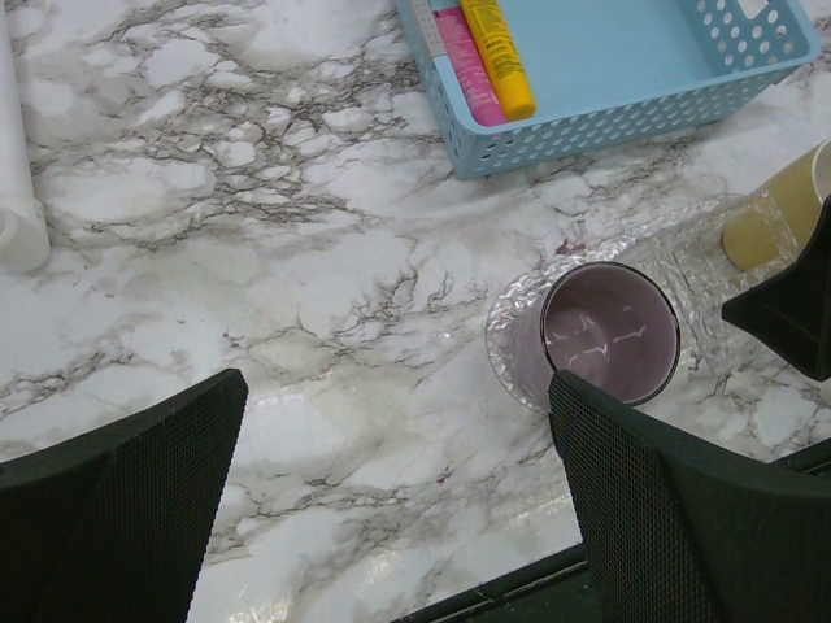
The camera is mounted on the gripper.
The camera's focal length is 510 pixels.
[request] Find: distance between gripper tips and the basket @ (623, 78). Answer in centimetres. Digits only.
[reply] 43
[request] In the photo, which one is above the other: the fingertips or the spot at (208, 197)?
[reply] the spot at (208, 197)
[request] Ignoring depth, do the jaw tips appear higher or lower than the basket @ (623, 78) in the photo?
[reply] lower
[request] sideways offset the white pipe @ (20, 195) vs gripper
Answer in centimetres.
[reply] 27 left
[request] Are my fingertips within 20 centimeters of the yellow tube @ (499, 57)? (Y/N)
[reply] N
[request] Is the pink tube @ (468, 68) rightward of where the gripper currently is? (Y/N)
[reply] Y
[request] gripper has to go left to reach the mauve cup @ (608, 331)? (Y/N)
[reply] N
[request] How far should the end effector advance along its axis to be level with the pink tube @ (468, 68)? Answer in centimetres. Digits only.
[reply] 34
